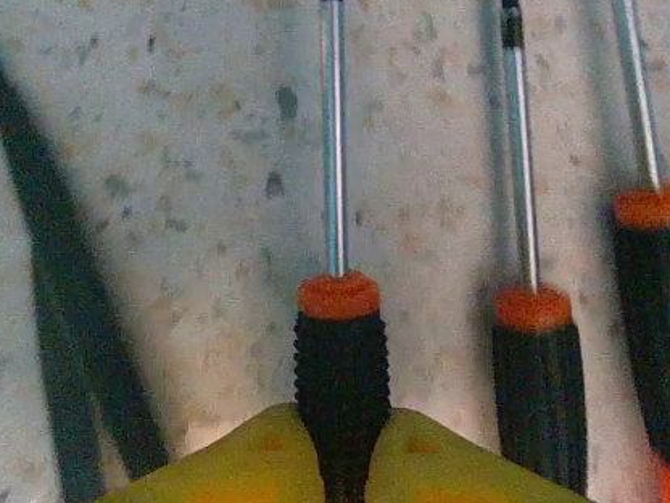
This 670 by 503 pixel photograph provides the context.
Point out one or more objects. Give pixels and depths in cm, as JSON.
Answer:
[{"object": "black-handled screwdriver", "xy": [340, 368], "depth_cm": 8.2}]

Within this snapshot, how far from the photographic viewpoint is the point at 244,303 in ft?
0.313

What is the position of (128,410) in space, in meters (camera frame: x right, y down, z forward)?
(-0.032, 0.024, 0.098)

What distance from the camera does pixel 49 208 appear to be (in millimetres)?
88

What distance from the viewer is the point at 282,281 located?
9.5cm

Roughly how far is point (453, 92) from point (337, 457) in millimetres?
53

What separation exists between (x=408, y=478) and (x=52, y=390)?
0.185 feet

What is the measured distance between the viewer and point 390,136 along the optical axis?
0.296ft

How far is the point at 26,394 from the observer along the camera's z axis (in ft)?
0.315

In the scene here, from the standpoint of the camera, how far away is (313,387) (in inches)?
3.31

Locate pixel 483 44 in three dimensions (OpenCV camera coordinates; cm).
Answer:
(2.1, -2.9, 8.8)

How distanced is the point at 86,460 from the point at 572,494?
72 millimetres

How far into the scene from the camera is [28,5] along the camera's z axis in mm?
80

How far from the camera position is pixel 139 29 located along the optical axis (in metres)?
0.082

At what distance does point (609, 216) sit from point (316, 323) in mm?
50
